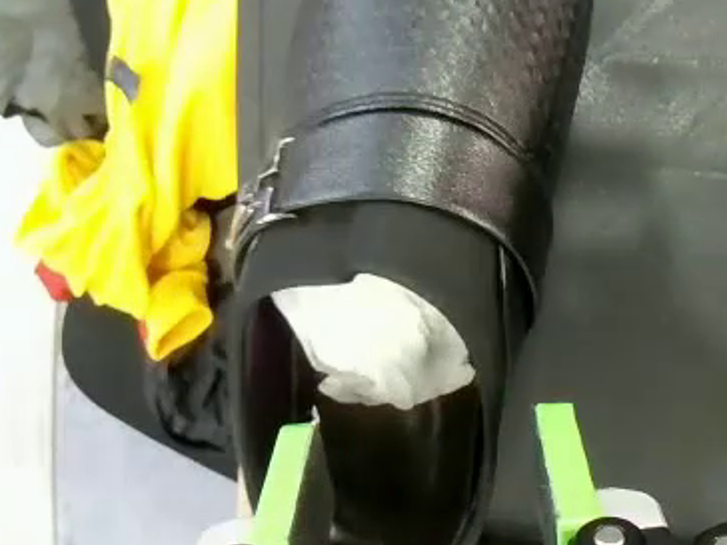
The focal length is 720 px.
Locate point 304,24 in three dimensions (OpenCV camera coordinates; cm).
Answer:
(-1.6, -6.6, 18.7)

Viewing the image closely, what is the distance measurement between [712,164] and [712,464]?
0.106 metres

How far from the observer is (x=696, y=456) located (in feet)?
0.761

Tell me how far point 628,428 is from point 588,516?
5.67 inches

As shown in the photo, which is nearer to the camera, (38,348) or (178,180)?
(178,180)

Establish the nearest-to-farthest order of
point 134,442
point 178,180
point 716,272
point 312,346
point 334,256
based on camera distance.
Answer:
point 334,256
point 312,346
point 716,272
point 178,180
point 134,442

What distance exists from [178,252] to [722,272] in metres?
0.632

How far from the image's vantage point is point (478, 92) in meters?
0.156

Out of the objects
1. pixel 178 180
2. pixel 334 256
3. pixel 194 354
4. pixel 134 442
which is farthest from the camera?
pixel 134 442

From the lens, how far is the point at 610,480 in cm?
24.3

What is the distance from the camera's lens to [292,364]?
0.640ft

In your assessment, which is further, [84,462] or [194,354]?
[84,462]

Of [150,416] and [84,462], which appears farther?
[84,462]

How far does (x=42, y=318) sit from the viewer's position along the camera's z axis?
1480 millimetres

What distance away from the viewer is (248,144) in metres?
0.249

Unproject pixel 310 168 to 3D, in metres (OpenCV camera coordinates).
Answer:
(-0.012, -0.023, 0.161)

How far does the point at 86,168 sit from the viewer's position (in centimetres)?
79.1

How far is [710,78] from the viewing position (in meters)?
0.203

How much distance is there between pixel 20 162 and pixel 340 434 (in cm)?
154.3

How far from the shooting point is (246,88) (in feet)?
0.804

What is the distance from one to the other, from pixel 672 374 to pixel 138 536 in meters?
1.404

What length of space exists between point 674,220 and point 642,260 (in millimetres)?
17

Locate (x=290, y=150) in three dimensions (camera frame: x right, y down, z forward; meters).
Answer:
(-0.017, -0.029, 0.170)
